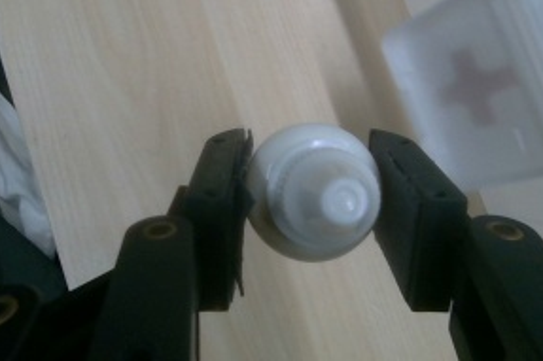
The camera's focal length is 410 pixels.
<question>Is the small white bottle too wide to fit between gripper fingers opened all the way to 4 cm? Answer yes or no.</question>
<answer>No</answer>
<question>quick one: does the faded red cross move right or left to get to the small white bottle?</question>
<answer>Left</answer>
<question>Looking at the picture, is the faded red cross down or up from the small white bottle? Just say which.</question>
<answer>Up</answer>
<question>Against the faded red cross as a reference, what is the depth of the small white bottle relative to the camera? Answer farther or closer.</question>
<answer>Closer</answer>
